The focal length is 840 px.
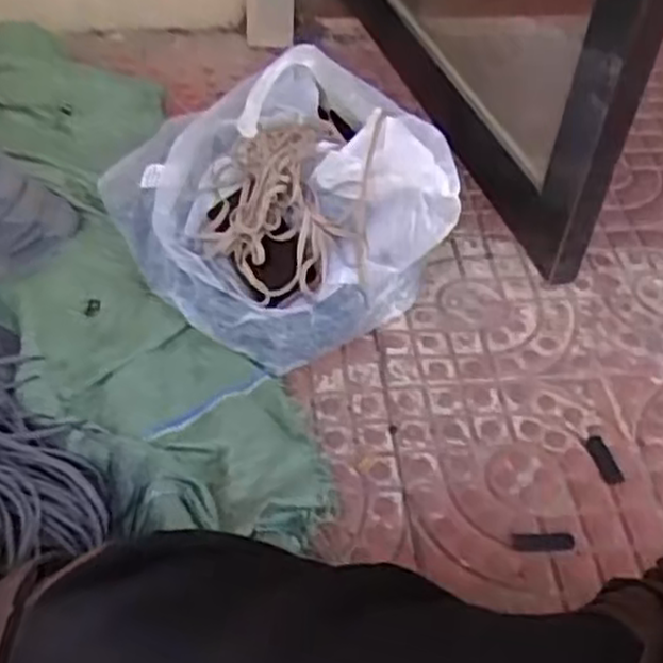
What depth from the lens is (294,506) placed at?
0.816 metres

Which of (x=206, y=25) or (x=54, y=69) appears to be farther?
(x=206, y=25)

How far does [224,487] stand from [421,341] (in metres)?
0.308

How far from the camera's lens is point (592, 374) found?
0.980 metres

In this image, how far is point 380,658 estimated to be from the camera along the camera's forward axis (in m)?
0.281

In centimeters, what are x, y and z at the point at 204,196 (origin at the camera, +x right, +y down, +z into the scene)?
(-15.3, -16.4, 100.6)

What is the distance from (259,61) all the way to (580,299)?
2.385 ft

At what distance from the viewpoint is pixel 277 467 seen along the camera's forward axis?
858 millimetres

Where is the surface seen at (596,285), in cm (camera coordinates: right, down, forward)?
(34.2, -5.9, 108.5)

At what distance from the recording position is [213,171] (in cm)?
101.8

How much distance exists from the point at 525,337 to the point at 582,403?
109 millimetres

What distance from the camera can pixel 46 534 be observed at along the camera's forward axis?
0.704 meters

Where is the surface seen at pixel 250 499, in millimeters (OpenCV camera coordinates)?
(-80, 166, 824)

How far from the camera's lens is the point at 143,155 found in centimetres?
110.5

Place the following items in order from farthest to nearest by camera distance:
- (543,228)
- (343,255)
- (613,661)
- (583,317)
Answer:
(543,228)
(583,317)
(343,255)
(613,661)

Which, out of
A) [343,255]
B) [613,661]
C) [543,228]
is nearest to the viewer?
[613,661]

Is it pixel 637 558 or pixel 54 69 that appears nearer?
pixel 637 558

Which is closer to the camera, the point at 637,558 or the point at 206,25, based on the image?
the point at 637,558

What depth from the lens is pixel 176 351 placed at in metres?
0.949

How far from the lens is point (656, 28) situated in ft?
2.670

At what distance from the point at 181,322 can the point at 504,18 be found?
0.951 metres

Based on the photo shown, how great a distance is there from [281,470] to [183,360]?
0.181m

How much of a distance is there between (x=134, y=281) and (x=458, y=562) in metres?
0.520
